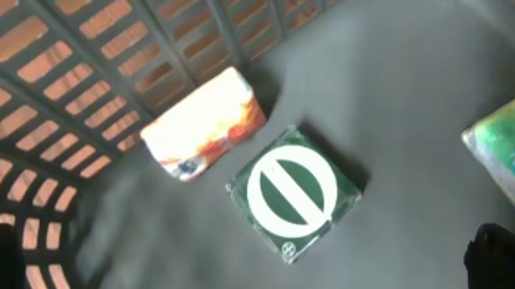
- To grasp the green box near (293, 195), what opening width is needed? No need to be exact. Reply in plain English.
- Maybe 6 centimeters.
